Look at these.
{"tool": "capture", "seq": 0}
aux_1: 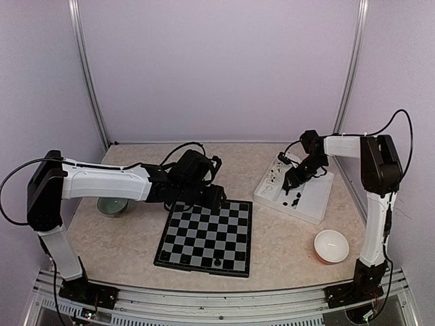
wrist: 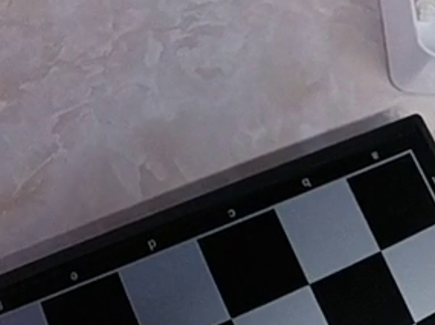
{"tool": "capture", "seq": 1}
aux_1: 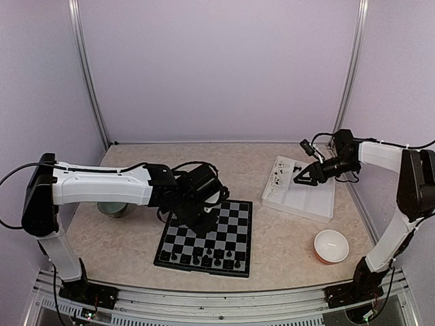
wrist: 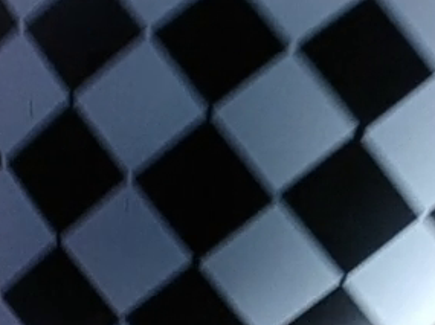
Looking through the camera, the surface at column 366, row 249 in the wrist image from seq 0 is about 0.200 m away.
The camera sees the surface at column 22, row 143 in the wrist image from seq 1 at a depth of 0.170 m.
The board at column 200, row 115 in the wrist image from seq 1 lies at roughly 0.162 m from the camera.
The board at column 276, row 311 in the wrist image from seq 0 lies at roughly 0.190 m from the camera.
